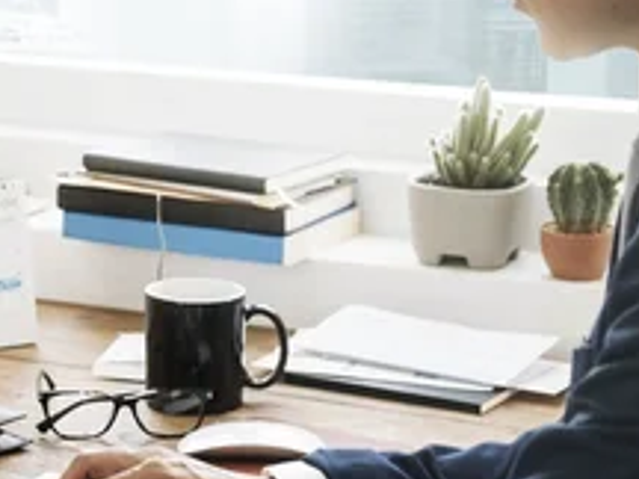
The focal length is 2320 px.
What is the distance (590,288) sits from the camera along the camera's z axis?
2.41m

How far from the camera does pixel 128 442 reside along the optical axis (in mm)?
2079

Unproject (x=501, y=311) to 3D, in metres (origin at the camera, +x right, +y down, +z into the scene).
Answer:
(0.19, 0.08, 2.45)

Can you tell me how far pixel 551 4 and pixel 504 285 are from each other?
2.90 feet

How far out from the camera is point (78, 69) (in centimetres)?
281

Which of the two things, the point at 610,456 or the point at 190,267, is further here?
the point at 190,267

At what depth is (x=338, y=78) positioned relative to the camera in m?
2.76

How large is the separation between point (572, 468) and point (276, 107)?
1392 mm

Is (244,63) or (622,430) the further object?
(244,63)

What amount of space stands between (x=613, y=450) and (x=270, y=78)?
1.44 metres

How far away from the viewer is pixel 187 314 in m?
2.15

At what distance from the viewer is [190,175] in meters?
2.50

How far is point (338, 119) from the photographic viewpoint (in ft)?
8.87

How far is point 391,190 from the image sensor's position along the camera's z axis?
2.62 meters

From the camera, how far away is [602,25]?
5.18 feet

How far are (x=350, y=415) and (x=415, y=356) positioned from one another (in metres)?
0.15

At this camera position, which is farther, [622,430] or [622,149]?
[622,149]

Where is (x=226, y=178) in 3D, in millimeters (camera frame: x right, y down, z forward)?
(-99, -65, 2476)

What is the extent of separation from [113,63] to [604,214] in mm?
717

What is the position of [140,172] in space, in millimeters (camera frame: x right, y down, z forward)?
(-195, -73, 2523)

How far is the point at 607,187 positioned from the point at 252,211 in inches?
14.5
